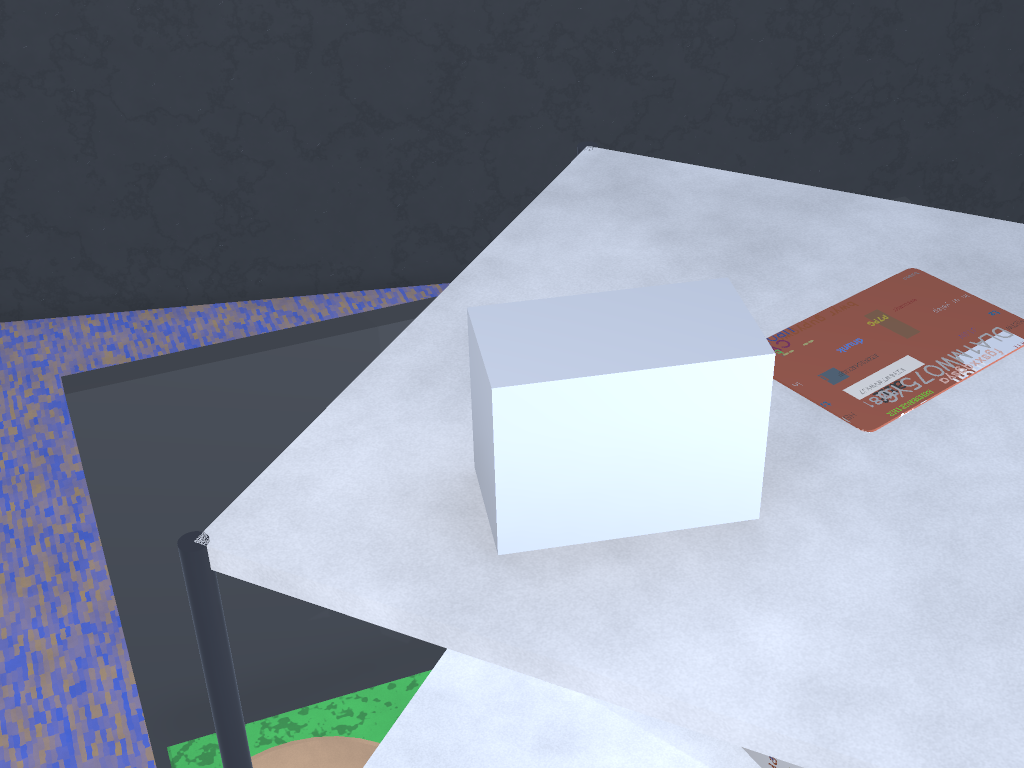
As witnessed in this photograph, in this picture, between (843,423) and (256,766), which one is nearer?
(843,423)

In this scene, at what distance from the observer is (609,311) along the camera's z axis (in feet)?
1.199

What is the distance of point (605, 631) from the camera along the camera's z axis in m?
0.344

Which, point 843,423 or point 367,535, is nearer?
point 367,535

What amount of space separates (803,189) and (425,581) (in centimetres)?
25.3

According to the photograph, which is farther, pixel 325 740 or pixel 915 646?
pixel 325 740

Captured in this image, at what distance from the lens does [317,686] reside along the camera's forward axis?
1.008m

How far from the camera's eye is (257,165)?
294.5 cm

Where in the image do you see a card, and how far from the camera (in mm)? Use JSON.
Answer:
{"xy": [892, 348], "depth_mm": 443}

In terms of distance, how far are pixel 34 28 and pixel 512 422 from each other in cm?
264.5

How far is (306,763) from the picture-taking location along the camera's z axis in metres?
0.864

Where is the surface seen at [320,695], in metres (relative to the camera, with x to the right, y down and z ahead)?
(-0.138, 0.224, 1.014)

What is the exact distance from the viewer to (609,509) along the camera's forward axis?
0.366 m

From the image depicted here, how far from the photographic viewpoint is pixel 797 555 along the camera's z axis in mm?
365

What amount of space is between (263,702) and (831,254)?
63.9 cm

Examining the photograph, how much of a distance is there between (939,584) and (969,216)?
20.4 centimetres

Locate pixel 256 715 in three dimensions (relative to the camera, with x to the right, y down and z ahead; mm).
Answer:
(-181, 235, 1001)

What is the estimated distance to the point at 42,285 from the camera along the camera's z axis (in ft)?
9.949
